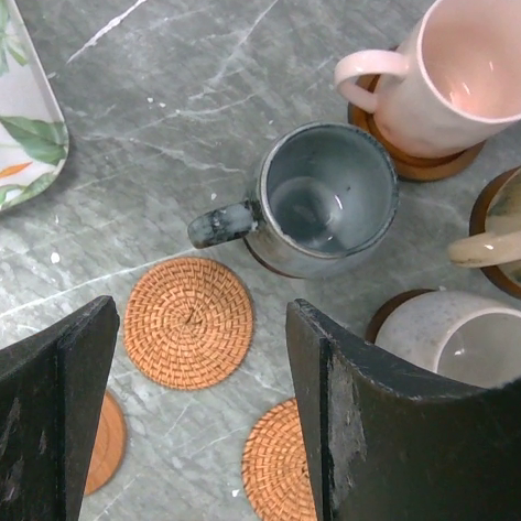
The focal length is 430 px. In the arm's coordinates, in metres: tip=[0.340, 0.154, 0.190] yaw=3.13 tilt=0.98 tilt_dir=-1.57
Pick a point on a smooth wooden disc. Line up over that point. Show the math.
Smooth wooden disc: at (110, 444)
Where the gripper would land: (214, 298)
Error right in the picture ≈ -0.076 m
Error up in the picture ≈ -0.107 m
Picture right, in the arm's axes = (cos(yaw), sin(yaw)) = (cos(3.13), sin(3.13)) = (-1.000, 0.012)
Picture up, in the arm's axes = (-sin(yaw), cos(yaw)) = (-0.012, -1.000)
Move = error right × picture right + error up × picture up = -0.076 × (-1.000, 0.012) + (-0.107) × (-0.012, -1.000) = (0.077, 0.106) m
Goal = tip + move = (0.340, 0.154) + (0.077, 0.106) = (0.417, 0.260) m
Distance to move = √(0.077² + 0.106²) = 0.131 m
Lined up before moving (within 0.02 m)? 0.131 ≥ 0.02, so no
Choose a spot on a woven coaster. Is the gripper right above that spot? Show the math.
Woven coaster: at (188, 322)
Where the gripper would land: (214, 298)
Error right in the picture ≈ -0.019 m
Error up in the picture ≈ -0.017 m
Picture right, in the arm's axes = (cos(yaw), sin(yaw)) = (cos(3.13), sin(3.13)) = (-1.000, 0.012)
Picture up, in the arm's axes = (-sin(yaw), cos(yaw)) = (-0.012, -1.000)
Move = error right × picture right + error up × picture up = -0.019 × (-1.000, 0.012) + (-0.017) × (-0.012, -1.000) = (0.019, 0.017) m
Goal = tip + move = (0.340, 0.154) + (0.019, 0.017) = (0.359, 0.171) m
Distance to move = √(0.019² + 0.017²) = 0.025 m
Lined up (within 0.02 m)? 0.025 ≥ 0.02, so no
